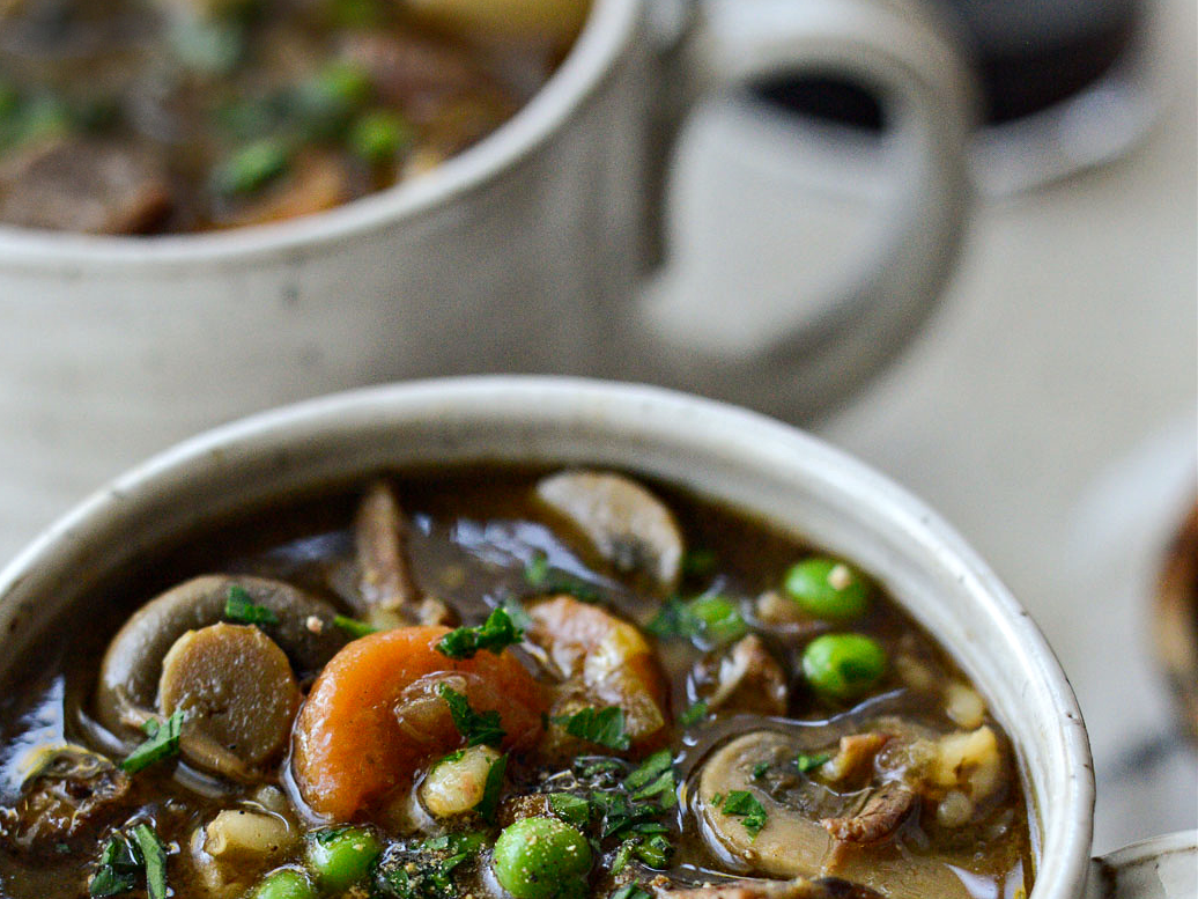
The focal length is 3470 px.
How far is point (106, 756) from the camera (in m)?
0.32
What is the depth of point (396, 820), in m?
0.32
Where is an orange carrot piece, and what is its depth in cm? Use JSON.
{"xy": [370, 726], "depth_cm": 31.6}
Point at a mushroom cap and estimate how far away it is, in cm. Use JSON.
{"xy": [812, 838], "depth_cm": 31.2}
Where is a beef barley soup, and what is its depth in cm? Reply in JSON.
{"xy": [495, 838], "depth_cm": 31.3}
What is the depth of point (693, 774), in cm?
32.1
